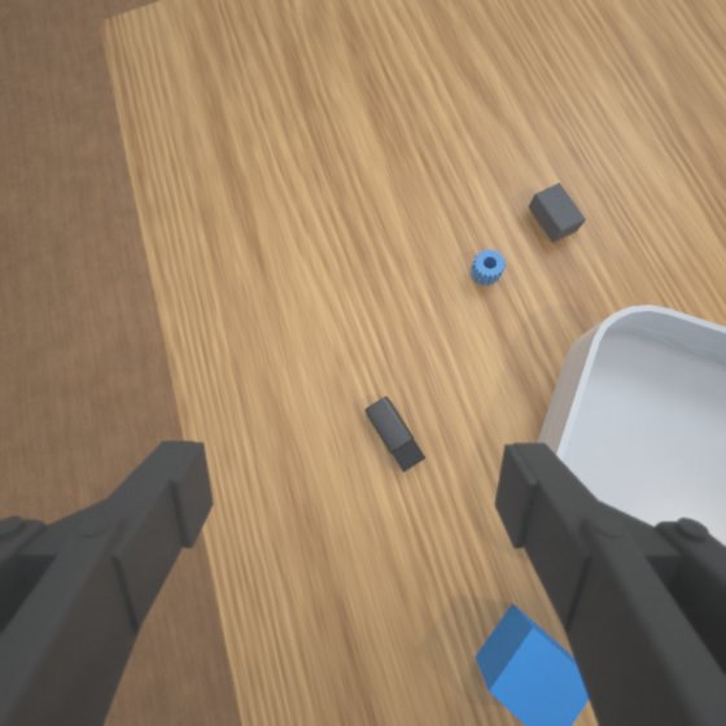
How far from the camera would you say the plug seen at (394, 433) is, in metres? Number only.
0.321
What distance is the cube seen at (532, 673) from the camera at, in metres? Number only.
0.247
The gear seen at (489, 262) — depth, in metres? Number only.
0.356
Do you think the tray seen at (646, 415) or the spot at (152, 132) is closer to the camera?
tray seen at (646, 415)
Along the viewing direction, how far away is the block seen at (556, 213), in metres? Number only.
0.349
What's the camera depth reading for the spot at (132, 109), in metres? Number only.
0.444
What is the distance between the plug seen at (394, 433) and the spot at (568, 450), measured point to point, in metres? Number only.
0.138
